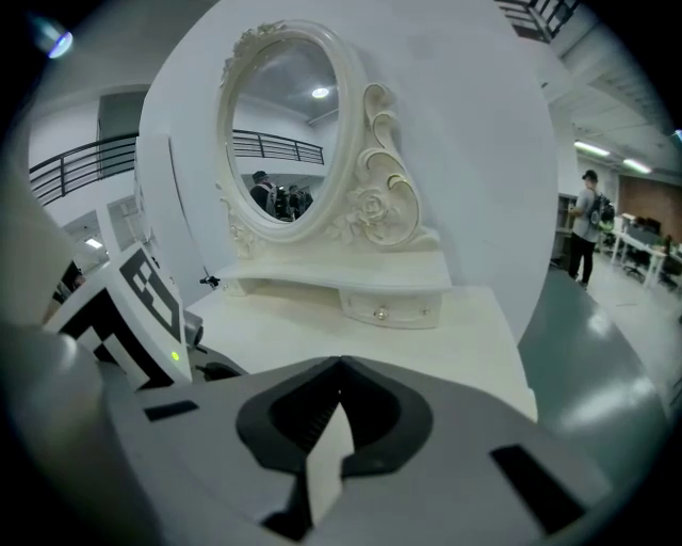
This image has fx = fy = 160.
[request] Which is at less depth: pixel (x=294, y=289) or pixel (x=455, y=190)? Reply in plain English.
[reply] Of pixel (x=455, y=190) and pixel (x=294, y=289), the one nearer the lens is pixel (x=455, y=190).
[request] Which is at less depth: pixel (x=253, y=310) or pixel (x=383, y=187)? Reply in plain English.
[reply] Of pixel (x=383, y=187) and pixel (x=253, y=310), the one nearer the lens is pixel (x=383, y=187).
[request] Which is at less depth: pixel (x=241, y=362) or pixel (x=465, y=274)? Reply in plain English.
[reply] Of pixel (x=465, y=274) and pixel (x=241, y=362), the one nearer the lens is pixel (x=241, y=362).
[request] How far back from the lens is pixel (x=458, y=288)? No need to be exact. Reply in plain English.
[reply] The image puts pixel (x=458, y=288) at a depth of 305 millimetres.
